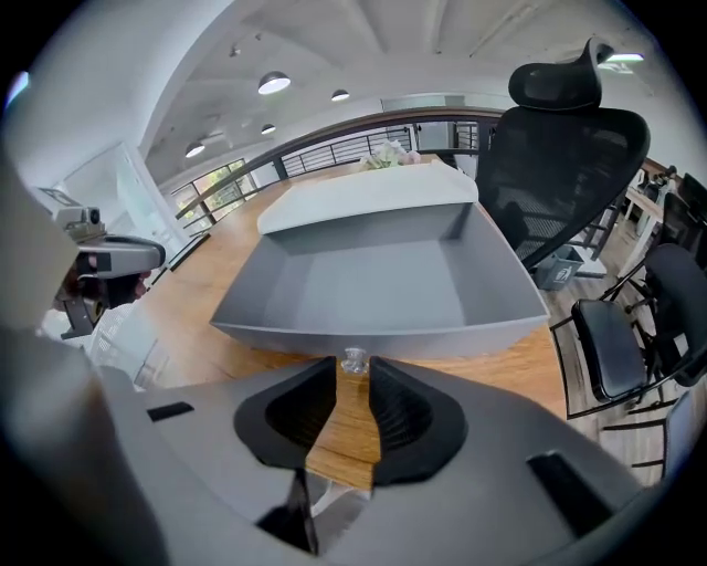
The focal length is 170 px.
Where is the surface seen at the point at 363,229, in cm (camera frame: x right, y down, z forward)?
(1.0, -5.6, 18.6)

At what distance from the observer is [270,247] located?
19.2cm

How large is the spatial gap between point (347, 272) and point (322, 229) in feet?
0.193

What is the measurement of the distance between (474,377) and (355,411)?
0.288 feet

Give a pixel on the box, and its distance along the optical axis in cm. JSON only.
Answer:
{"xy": [371, 197], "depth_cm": 16.2}

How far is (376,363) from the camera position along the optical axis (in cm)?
9.6

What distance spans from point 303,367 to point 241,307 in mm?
103

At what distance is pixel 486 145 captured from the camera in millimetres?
573

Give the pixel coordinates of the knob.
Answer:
(354, 359)

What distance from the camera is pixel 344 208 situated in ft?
0.525

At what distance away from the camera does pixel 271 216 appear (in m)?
0.182

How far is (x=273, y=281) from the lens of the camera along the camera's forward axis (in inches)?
7.52

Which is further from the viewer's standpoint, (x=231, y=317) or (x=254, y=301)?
(x=254, y=301)

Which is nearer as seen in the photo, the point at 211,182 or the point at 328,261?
the point at 328,261

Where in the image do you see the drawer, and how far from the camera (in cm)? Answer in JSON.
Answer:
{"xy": [376, 281], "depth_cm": 17.1}

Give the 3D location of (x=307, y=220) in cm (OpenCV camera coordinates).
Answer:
(-5.0, -6.1, 16.7)

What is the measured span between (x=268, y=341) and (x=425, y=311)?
135mm

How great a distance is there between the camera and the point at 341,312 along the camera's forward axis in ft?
0.502

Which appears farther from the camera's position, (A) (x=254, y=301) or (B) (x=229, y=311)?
(A) (x=254, y=301)

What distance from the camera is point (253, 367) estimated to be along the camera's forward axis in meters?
0.128
